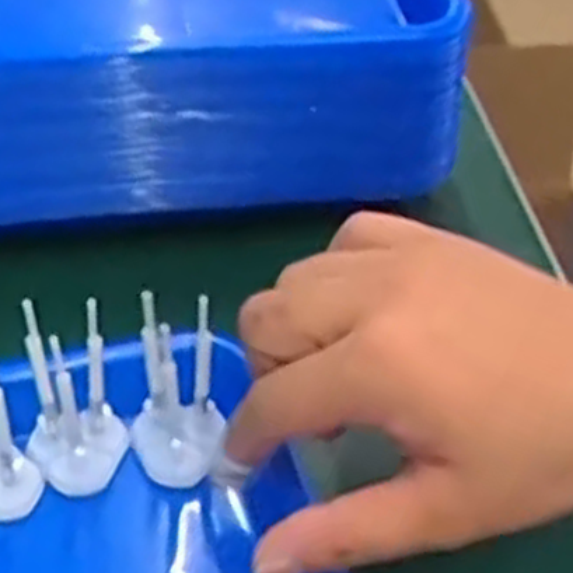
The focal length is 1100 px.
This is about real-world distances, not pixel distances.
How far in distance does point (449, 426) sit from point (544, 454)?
2.9 centimetres

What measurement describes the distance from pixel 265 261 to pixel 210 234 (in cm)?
3.5

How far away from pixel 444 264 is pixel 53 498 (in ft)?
0.561

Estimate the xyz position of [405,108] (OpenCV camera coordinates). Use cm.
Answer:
(5.2, -7.8, 48.5)

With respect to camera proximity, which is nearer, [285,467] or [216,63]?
[285,467]

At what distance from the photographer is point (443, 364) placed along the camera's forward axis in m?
0.340

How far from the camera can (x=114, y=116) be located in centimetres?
47.6

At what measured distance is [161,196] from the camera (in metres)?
0.503

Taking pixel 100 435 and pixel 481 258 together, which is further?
pixel 100 435

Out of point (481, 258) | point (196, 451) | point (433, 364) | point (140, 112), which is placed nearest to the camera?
point (433, 364)

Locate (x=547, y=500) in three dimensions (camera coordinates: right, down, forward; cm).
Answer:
(7.8, 6.4, 34.5)

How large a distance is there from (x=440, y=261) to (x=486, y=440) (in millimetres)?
65

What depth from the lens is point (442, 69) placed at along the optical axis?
482 mm

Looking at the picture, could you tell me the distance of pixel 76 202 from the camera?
19.65 inches

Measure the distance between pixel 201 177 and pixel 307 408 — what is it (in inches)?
7.03

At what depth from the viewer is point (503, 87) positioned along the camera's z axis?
1.228m

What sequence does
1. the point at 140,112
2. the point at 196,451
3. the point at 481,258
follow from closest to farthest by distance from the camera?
1. the point at 481,258
2. the point at 196,451
3. the point at 140,112

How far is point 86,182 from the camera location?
494 mm

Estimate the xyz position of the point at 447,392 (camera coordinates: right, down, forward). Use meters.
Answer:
(0.048, 0.032, 0.340)

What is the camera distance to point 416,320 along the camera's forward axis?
1.129 feet

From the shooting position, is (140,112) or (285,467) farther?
(140,112)

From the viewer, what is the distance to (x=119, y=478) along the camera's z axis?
16.47 inches

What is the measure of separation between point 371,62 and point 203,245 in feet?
0.419
